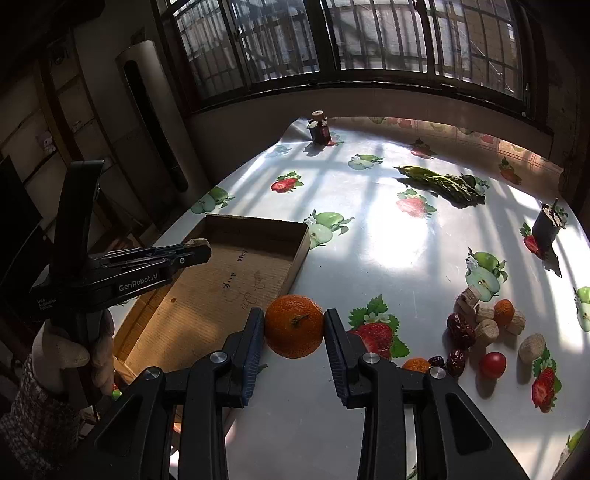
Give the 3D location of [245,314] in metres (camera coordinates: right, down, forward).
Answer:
(-0.058, 0.074, 0.274)

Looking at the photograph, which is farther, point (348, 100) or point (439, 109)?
point (348, 100)

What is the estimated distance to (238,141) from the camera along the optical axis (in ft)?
5.27

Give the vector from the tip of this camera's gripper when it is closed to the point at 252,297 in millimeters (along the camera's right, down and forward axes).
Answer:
(-52, 18, 161)

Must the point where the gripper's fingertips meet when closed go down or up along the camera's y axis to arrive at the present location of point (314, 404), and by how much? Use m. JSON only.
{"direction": "down", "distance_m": 0.111}

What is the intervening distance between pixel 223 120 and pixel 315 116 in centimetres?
131.8

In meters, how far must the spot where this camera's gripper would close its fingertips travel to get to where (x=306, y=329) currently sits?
0.02

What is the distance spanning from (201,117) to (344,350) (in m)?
2.07

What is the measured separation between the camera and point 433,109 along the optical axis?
81.0 cm

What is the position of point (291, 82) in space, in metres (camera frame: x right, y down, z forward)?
(-0.002, -1.147, 1.184)

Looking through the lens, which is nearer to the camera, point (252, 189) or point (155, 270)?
point (155, 270)

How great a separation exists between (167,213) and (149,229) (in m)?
0.24

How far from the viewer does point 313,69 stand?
1.08 metres

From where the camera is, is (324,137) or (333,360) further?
(324,137)

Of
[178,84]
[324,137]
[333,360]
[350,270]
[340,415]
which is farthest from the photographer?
[178,84]

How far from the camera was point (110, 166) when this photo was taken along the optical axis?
4.368ft

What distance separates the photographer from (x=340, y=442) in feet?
0.51

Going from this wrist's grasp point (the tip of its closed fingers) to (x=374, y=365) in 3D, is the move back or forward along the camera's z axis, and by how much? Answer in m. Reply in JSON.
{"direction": "back", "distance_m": 0.059}

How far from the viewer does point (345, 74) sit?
3.306 ft

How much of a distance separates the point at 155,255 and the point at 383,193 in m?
0.38

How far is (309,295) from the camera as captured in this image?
0.28 m

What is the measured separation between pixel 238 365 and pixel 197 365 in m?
0.01

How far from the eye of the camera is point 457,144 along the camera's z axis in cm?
42.6

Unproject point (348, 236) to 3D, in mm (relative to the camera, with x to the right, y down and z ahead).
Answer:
(85, -28, 332)

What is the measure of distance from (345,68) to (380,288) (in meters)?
1.39

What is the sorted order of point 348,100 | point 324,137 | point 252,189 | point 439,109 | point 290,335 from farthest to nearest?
point 348,100 > point 439,109 > point 324,137 > point 252,189 > point 290,335

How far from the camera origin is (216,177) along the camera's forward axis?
206.2 cm
